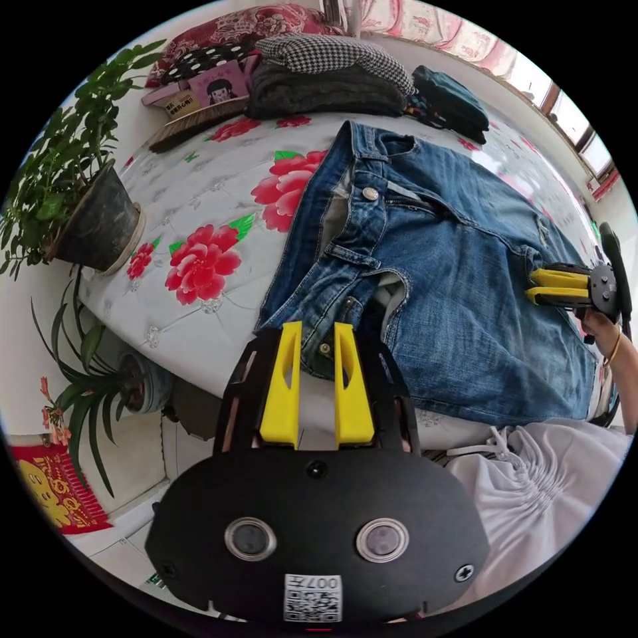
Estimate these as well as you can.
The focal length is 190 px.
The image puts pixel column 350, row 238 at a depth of 7.9 inches.
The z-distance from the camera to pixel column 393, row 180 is 8.7 inches.
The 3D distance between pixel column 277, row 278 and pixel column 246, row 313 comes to 2.2 inches.
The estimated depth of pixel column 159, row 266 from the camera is 9.7 inches.
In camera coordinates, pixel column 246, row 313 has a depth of 8.7 inches.
